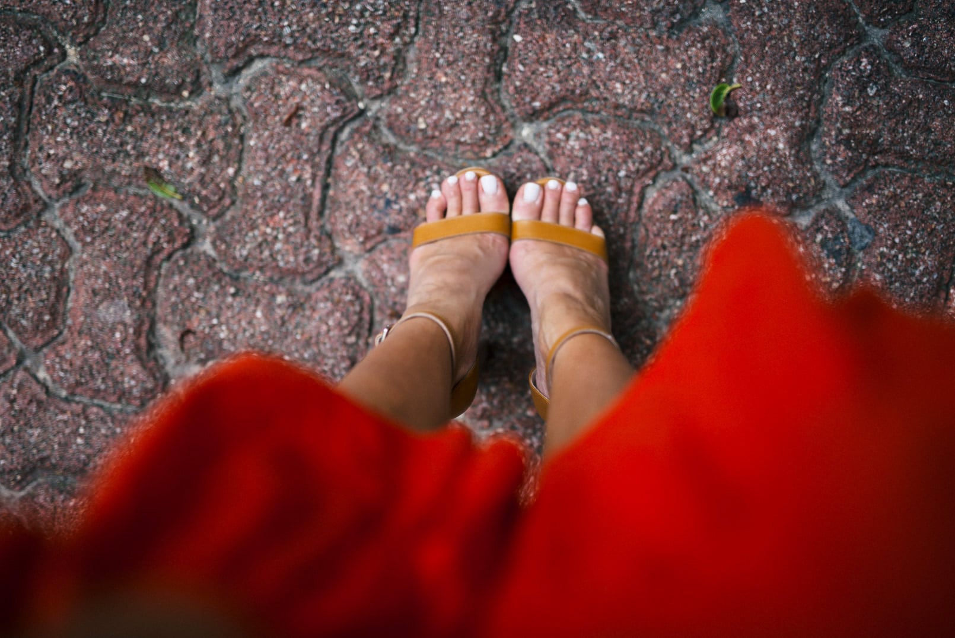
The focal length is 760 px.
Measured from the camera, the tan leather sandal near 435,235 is 67.9 centimetres away.
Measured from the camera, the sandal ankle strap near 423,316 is 62.1 centimetres away.
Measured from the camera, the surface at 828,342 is 42.2 centimetres away.
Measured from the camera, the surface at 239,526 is 38.6 centimetres away.
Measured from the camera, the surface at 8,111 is 68.5 centimetres away.
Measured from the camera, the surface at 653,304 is 68.0 centimetres away.
